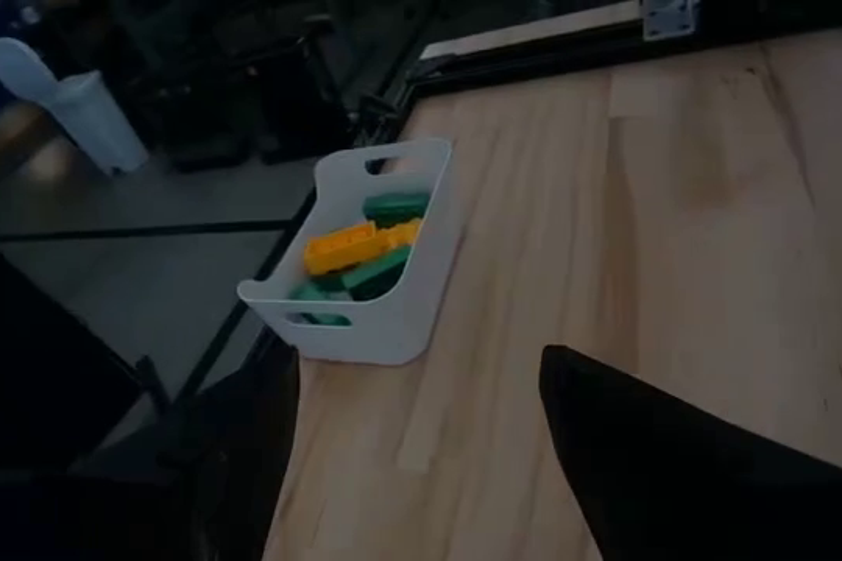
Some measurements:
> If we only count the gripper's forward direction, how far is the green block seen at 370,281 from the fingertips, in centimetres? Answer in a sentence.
To be level with the green block seen at 370,281, the gripper must still advance 29.6 cm.
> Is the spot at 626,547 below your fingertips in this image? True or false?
True.
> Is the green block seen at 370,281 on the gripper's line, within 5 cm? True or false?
False
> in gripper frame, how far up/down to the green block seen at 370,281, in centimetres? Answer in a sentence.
For the arm to point straight at the green block seen at 370,281, its up/down shift in the gripper frame is 8.4 cm down.
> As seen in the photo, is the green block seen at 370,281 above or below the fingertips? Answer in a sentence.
The green block seen at 370,281 appears above the fingertips in the photo.
